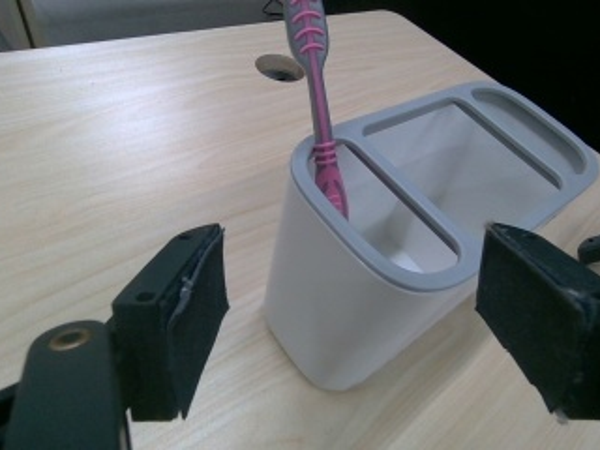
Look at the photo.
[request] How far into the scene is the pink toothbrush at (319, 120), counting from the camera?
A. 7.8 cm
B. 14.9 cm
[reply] B.
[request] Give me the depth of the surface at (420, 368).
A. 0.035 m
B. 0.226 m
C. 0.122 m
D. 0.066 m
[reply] B.
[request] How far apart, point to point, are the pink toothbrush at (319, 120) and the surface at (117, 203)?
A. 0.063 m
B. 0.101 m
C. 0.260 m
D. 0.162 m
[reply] D.
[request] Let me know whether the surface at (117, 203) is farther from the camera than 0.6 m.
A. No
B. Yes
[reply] A.
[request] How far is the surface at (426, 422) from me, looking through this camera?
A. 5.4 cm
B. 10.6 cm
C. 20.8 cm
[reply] C.
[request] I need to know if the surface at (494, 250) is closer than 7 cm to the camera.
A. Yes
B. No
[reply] B.
